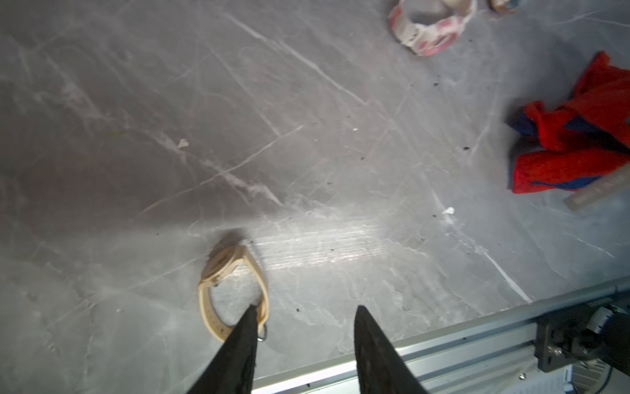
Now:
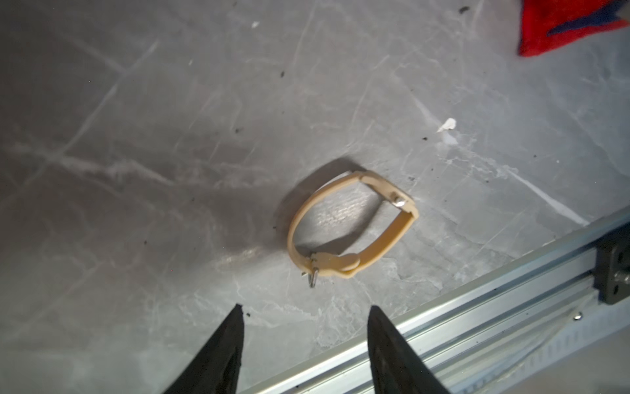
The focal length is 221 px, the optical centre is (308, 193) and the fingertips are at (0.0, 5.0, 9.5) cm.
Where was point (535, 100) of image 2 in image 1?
[501, 209]
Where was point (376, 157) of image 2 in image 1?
[403, 220]
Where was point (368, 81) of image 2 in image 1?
[408, 174]
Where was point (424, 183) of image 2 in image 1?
[429, 244]
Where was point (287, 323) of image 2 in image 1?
[321, 324]
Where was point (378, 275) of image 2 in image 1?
[389, 303]
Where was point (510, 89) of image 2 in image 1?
[488, 198]
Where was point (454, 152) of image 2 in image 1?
[450, 229]
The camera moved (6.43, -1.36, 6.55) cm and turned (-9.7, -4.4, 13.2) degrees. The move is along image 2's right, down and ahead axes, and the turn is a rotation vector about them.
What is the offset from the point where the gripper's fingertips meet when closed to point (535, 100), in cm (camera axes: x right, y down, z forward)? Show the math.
In image 1: (501, 209)
Lens distortion: small, but non-square pixels can throw off triangulation
Estimated depth ≈ 15.2 cm
Right of the camera ≈ 15.7 cm
Down from the camera ≈ -6.0 cm
Offset = (right, down, depth) - fingertips = (15.7, -6.0, 15.2) - (0.0, 5.0, 9.5) = (15.7, -11.0, 5.7) cm
Between the fingers? no
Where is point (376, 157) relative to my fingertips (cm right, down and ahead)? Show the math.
In image 1: (403, 220)
Lens distortion: small
Corrected for the turn = (403, 220) rotated by (9.7, 4.4, -13.2) degrees = (423, 158)
Disparity in x = 423 - 376 = 47 px
Pixels from centre = 423 - 308 = 115 px
Depth = (focal length * move right - pixels from centre * move ahead) / disparity = (221 * 6.43 - 115 * 6.55) / 47 = (1421.03 - 753.25) / 47 = 667.78 / 47 = 14.2 cm
Right of the camera = (x - centre x) * depth / focal length = (376 - 308) * 14.2 / 221 = 4.4 cm
Down from the camera = (y - centre y) * depth / focal length = (157 - 193) * 14.2 / 221 = -2.3 cm
Offset = (right, down, depth) - fingertips = (4.4, -2.3, 14.2) - (0.0, 5.0, 9.5) = (4.4, -7.3, 4.7) cm
Between the fingers? no
